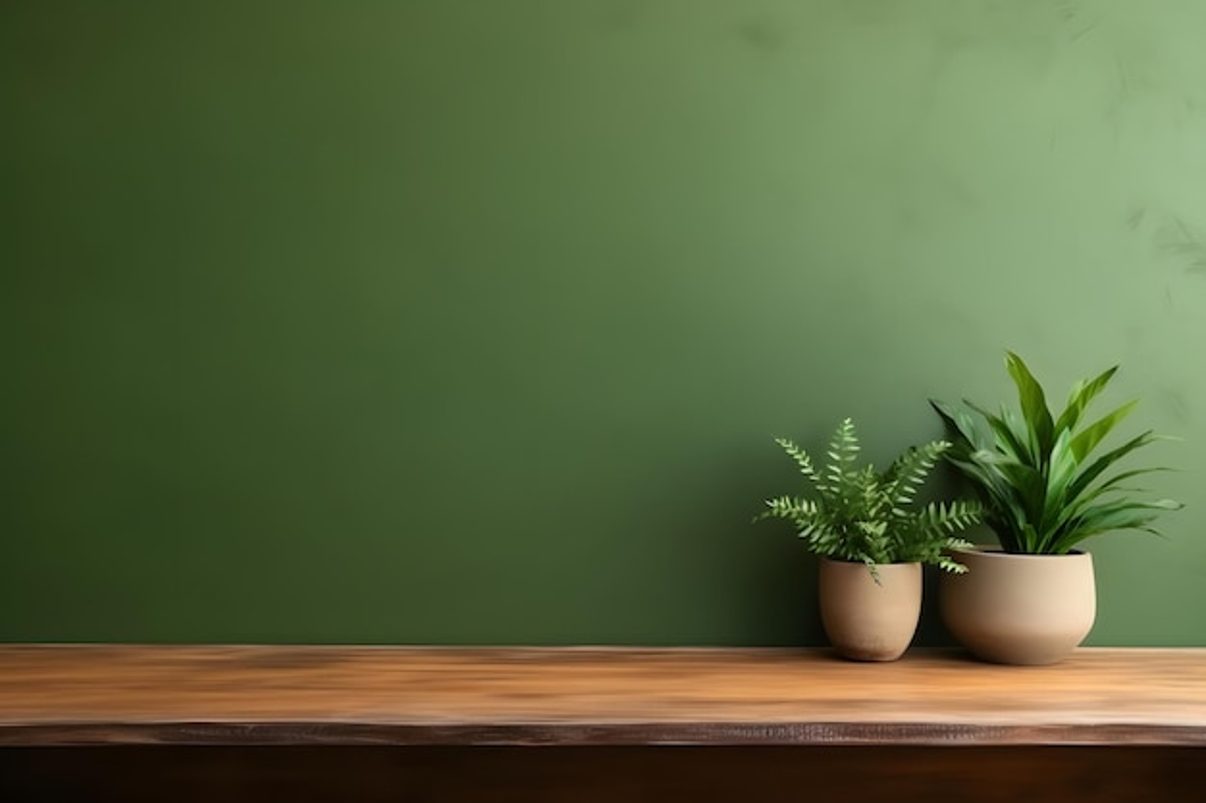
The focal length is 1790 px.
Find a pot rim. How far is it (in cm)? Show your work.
Location: (1012, 555)
Edges: (948, 549), (1087, 555)
Span in pixels = √((1087 − 948)² + (555 − 549)²) = 139 px
Real span ≈ 14.9 cm
Distance from the camera = focal length × real span / span in pixels = 1790 × 14.9 / 139 = 191.9 cm
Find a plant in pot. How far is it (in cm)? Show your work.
Location: (1039, 518)
Edges: (1012, 661), (1081, 380)
Span in pixels = √((1081 − 1012)² + (661 − 380)²) = 289 px
Real span ≈ 29.9 cm
Distance from the camera = focal length × real span / span in pixels = 1790 × 29.9 / 289 = 185.2 cm
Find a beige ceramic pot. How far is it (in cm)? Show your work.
Location: (1020, 605)
Edges: (941, 603), (1095, 605)
Span in pixels = √((1095 − 941)² + (605 − 603)²) = 154 px
Real span ≈ 15.6 cm
Distance from the camera = focal length × real span / span in pixels = 1790 × 15.6 / 154 = 181.3 cm
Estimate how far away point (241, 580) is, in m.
1.903
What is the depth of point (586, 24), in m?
1.923
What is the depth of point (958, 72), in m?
1.948
